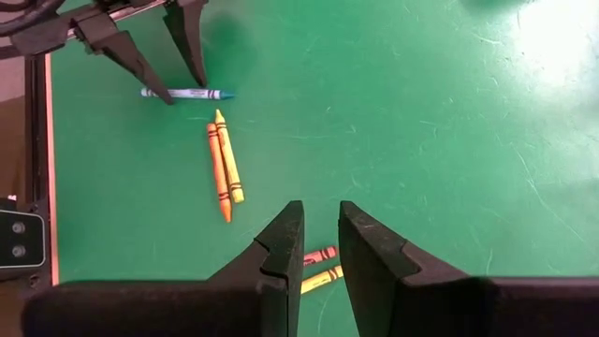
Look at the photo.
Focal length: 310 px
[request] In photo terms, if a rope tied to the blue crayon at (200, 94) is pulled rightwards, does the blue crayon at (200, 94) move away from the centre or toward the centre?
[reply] toward the centre
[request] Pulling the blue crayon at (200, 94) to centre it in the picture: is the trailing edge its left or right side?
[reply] left
